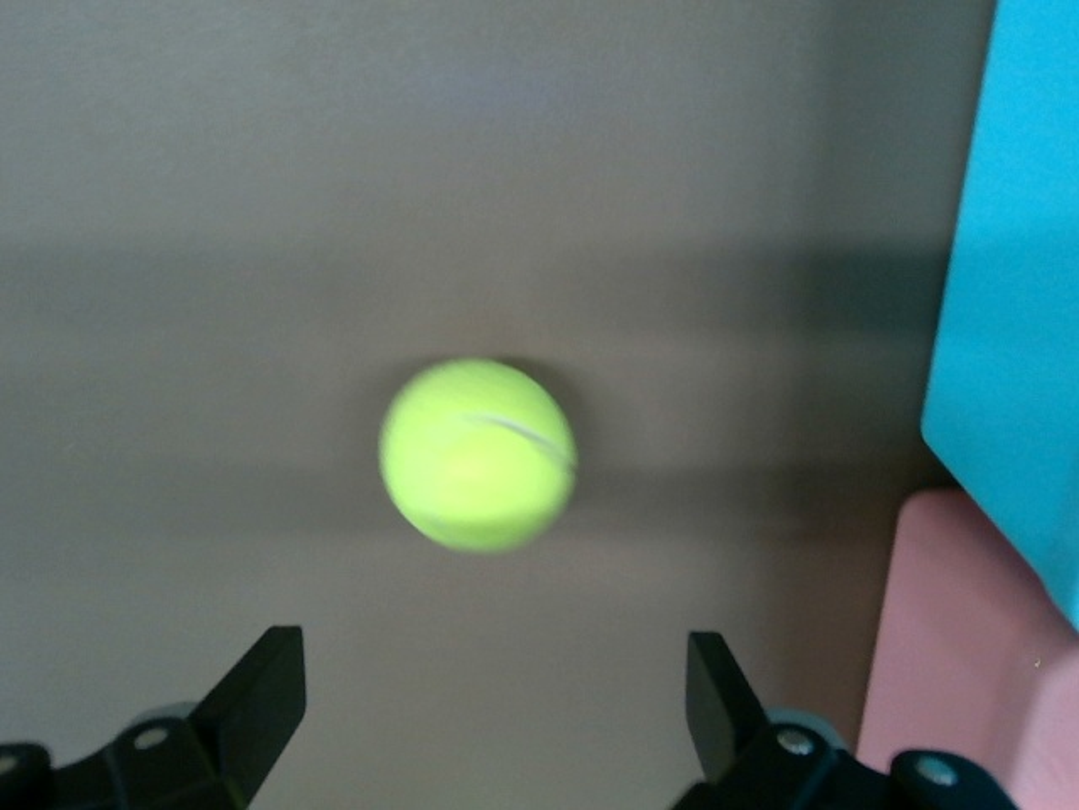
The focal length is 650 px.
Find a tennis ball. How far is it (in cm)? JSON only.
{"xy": [481, 453], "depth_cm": 21.7}
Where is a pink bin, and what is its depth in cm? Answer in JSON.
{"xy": [961, 677], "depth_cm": 22.3}
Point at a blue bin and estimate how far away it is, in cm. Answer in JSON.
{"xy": [1020, 304], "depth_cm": 19.1}
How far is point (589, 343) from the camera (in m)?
0.260
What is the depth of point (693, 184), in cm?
23.5
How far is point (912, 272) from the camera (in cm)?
24.6
